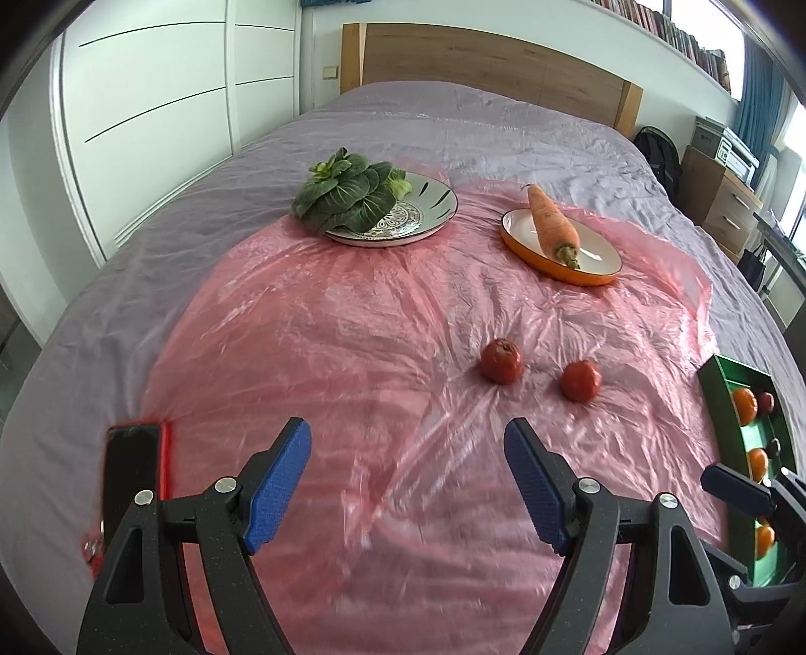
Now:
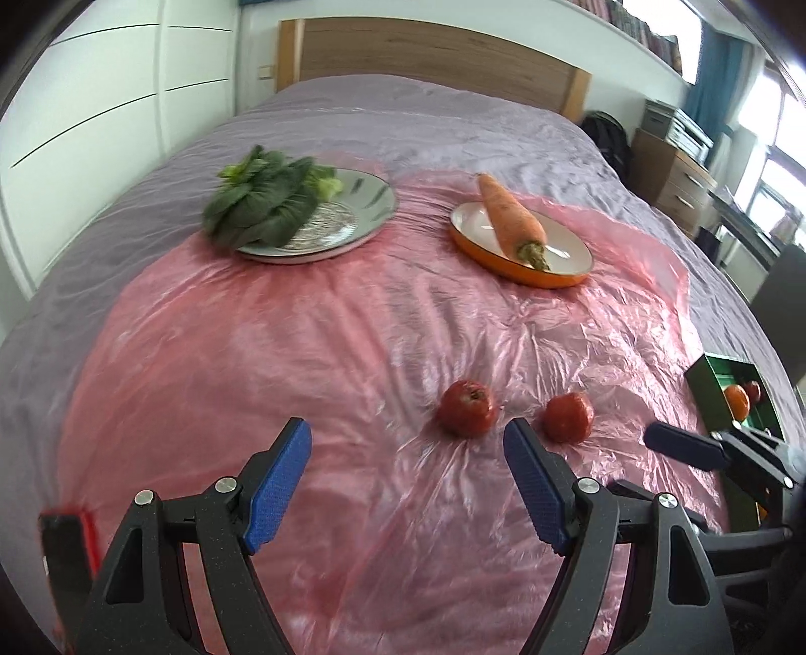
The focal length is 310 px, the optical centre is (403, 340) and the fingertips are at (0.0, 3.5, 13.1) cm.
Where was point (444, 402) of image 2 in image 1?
[483, 354]
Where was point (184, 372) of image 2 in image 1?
[284, 315]
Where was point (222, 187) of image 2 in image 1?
[312, 180]
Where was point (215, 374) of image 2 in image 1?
[311, 317]
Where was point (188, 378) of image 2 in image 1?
[287, 319]
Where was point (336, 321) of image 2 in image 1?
[407, 290]
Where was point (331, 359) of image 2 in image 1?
[402, 315]
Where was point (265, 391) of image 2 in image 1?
[351, 331]
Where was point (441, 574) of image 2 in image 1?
[468, 479]
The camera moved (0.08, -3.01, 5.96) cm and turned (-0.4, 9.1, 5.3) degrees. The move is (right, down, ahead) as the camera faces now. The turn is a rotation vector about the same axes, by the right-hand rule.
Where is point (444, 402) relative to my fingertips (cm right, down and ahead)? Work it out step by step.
In image 1: (483, 354)
Lens distortion: small
With the camera's turn undone = (483, 354) rotated by (0.4, -9.1, -5.3) degrees = (433, 346)
Disparity in y = 346 - 402 = -56 px
Pixels from centre = 346 - 340 = 6 px
Depth = (focal length * move down - pixels from centre * move ahead) / disparity = (310 * (-3.01) - 6 * 5.96) / (-56) = (-933.1 - 35.76) / (-56) = -968.86 / (-56) = 17.3 cm
Right of the camera = (x - centre x) * depth / focal length = (444 - 403) * 17.3 / 310 = 2.3 cm
Down from the camera = (y - centre y) * depth / focal length = (402 - 340) * 17.3 / 310 = 3.5 cm
From the fingertips = (right, down, depth) - fingertips = (2.3, 3.5, 17.3) - (0.0, 3.5, 13.1) = (2.3, 0.0, 4.2) cm
Between the fingers? no
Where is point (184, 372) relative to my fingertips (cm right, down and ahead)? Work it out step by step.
In image 1: (284, 315)
Lens distortion: too large to triangulate
Estimated depth ~ 14.6 cm
Right of the camera ~ -12.7 cm
Down from the camera ~ 1.9 cm
From the fingertips = (right, down, depth) - fingertips = (-12.7, 1.9, 14.6) - (0.0, 3.5, 13.1) = (-12.7, -1.6, 1.5) cm
Between the fingers? no
